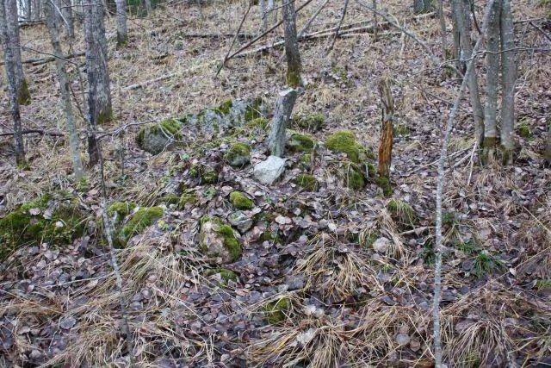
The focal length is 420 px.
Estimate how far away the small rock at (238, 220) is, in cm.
415.6
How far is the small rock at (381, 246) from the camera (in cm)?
393.9
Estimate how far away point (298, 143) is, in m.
5.363
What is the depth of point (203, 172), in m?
4.797
